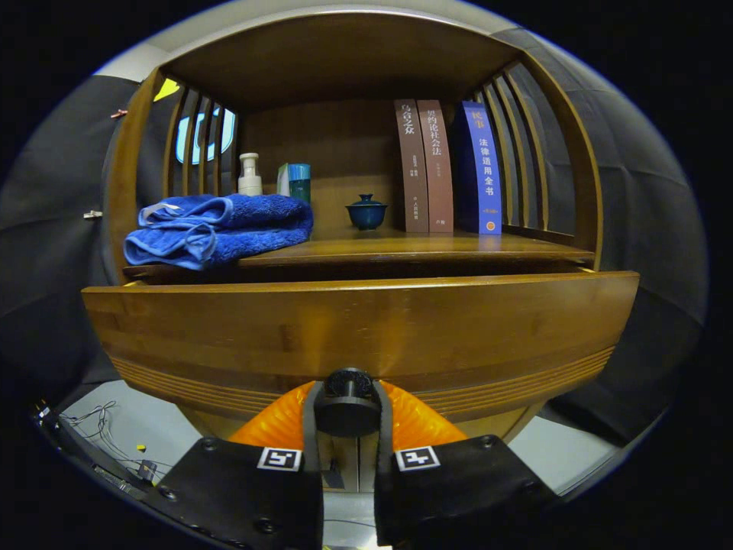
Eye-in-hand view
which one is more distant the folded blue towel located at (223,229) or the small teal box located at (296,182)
The small teal box.
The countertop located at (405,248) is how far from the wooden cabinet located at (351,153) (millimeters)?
~386 mm.
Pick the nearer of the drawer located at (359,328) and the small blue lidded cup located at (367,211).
The drawer.
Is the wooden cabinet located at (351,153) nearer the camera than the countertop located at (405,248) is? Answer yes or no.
No.
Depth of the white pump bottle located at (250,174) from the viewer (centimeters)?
~37.1 cm.
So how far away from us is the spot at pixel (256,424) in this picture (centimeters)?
~8.4 cm.
